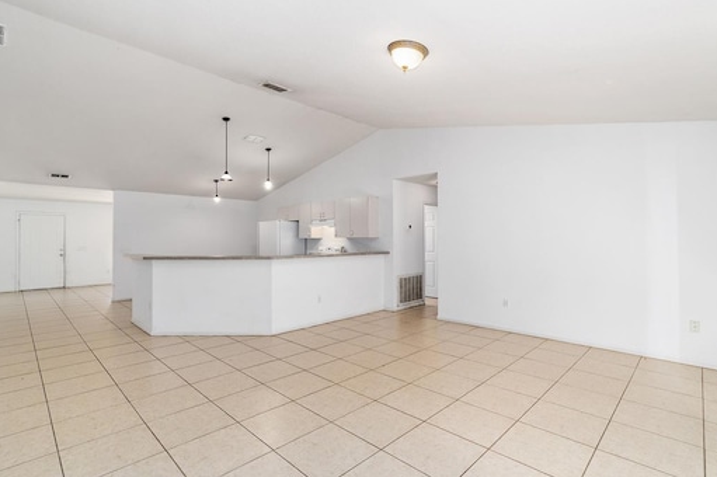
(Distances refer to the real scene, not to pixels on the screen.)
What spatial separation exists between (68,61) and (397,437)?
4478mm

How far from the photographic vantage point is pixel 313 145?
659cm

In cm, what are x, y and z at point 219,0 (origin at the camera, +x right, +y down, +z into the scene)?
(-91, -155, 243)

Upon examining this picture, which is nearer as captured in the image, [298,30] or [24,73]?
[298,30]

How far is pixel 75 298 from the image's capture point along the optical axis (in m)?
8.09

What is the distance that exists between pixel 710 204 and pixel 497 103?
7.49 feet

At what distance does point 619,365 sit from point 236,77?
4.92 m

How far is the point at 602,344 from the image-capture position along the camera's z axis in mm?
4286

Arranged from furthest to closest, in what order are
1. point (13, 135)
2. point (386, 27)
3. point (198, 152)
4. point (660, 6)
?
point (198, 152) → point (13, 135) → point (386, 27) → point (660, 6)

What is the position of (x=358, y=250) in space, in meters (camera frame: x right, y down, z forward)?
(0.00, 0.23, 7.20)

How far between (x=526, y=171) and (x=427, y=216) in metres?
3.22

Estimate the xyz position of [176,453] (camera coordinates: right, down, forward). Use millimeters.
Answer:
(-1057, 1248, 2160)

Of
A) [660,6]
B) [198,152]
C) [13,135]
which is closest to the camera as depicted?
[660,6]

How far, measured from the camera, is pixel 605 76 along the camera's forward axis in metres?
3.01

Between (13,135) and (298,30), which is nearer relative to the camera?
(298,30)

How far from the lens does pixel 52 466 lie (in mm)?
2042

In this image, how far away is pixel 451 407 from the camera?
9.15 ft

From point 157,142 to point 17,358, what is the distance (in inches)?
131

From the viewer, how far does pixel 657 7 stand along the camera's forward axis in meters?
2.07

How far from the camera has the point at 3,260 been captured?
8.97 metres

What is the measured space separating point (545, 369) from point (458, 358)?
82 centimetres

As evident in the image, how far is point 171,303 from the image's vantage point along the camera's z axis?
15.9 feet

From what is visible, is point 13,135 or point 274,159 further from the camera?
point 274,159
